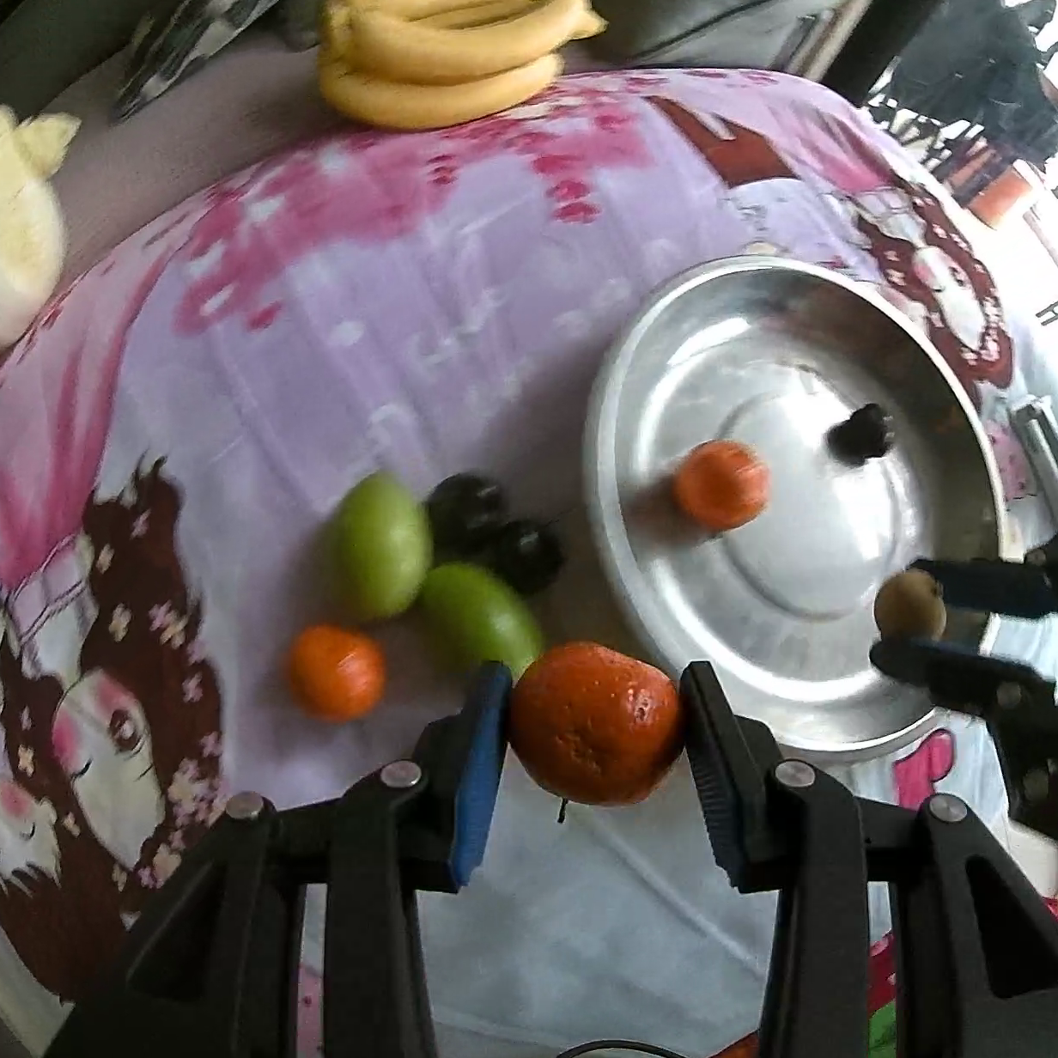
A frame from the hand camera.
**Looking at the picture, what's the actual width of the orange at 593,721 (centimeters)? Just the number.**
3.5

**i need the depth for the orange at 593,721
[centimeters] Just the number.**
9.6

